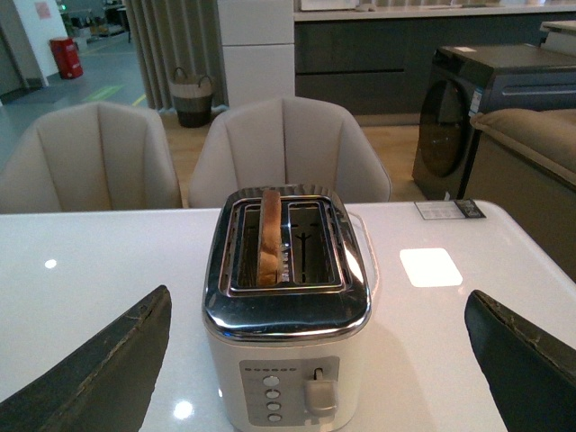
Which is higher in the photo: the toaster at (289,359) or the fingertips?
The fingertips are higher in the photo.
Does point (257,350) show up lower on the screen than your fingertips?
Yes.
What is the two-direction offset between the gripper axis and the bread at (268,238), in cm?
You'd move 2.7 cm left and 11.7 cm down.
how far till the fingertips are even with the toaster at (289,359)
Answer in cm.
Still 11.9 cm.
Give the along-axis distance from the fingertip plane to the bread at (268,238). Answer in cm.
Roughly 21.3 cm ahead of the tips.
